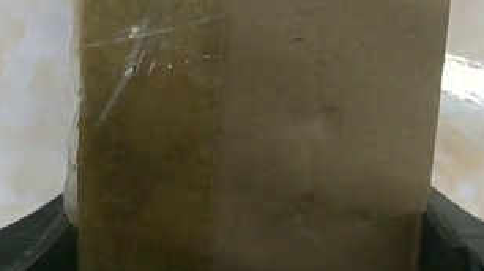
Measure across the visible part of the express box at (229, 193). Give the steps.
Real span ~ 6.3 cm
Opposite edges: (65, 191), (427, 197)
Span in the image = sqrt((427 - 65)**2 + (197 - 191)**2) = 362 px
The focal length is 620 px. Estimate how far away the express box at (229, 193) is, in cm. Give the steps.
Distance = focal length * real span / span in the image = 620 * 6.3 / 362 = 10.8 cm
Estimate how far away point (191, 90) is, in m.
0.101
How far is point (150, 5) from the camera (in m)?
0.099
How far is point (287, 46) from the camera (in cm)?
9.9
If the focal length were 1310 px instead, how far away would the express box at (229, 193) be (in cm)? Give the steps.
Distance = focal length * real span / span in the image = 1310 * 6.3 / 362 = 22.8 cm
